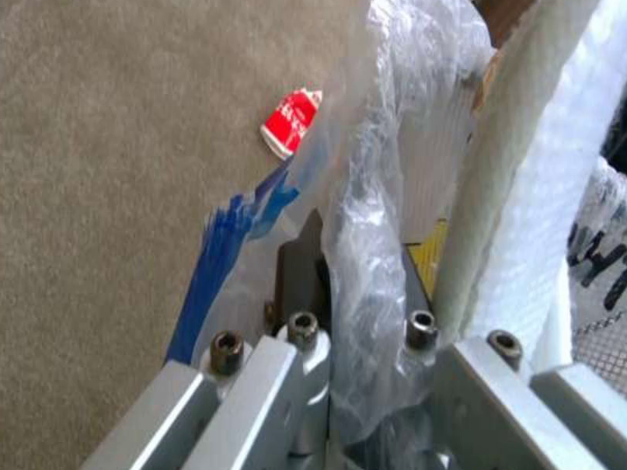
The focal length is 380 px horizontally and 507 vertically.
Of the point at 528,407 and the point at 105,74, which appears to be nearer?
the point at 528,407

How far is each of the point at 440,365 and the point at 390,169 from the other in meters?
0.047

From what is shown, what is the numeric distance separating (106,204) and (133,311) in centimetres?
10.8

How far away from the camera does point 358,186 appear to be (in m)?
0.114

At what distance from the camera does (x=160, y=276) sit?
468 millimetres

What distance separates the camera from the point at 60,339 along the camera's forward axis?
37.7 cm

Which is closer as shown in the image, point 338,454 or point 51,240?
point 338,454

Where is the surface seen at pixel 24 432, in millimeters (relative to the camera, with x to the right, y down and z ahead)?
(-267, 137, 335)

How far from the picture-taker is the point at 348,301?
0.337 ft

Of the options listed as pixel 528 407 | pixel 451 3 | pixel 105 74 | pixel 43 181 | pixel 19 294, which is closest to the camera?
pixel 528 407

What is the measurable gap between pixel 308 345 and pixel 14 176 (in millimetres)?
456

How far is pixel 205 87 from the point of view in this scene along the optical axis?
24.94 inches

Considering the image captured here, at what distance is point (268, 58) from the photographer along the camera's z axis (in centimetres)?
78.0

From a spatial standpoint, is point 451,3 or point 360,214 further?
point 451,3

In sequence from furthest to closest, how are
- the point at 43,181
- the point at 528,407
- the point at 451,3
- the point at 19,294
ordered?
the point at 43,181 > the point at 19,294 > the point at 451,3 > the point at 528,407

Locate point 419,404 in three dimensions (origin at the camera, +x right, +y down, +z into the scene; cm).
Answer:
(2.7, 3.3, 9.8)

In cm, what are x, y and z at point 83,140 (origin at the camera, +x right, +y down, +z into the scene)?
(-29.0, -9.0, 46.4)

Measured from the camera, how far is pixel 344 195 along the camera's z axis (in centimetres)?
11.3

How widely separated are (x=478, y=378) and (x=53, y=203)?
1.561 ft

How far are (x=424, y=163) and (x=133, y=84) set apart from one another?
509mm

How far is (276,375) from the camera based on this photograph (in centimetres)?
8.1

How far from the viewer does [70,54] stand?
1.618ft
